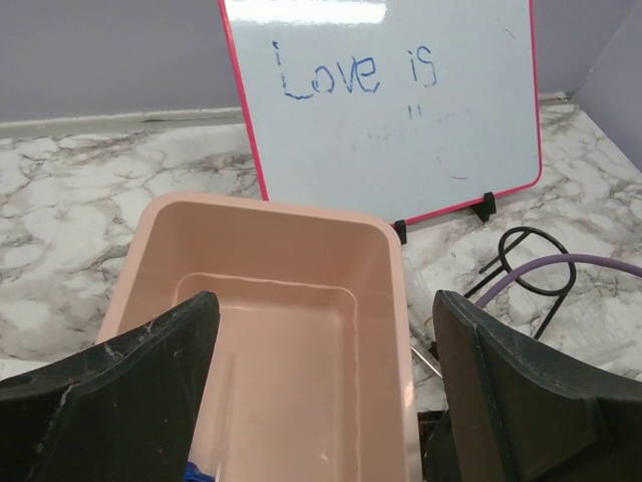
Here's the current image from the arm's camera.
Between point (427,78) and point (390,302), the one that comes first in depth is point (390,302).
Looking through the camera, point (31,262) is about 47.3 centimetres away.
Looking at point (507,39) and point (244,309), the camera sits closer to point (244,309).
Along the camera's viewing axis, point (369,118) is 51.1 centimetres out.
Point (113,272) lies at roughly 47.9 centimetres from the camera.
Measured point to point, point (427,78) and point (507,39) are 13.9 centimetres apart.
